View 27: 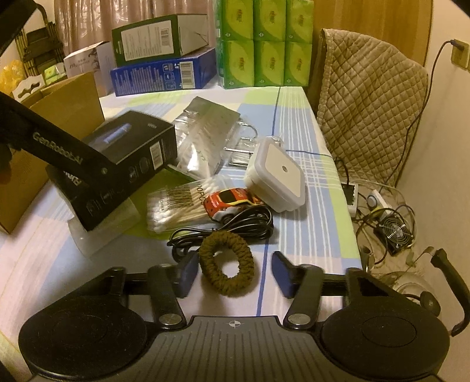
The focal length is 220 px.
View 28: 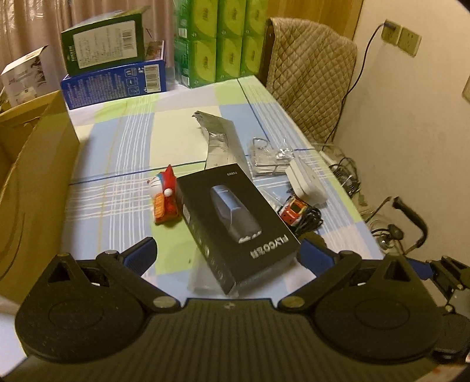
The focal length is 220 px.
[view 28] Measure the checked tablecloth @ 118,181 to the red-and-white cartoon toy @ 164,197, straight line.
That's roughly 11.8 cm.
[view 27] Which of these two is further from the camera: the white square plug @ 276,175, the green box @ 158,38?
The green box is deeper.
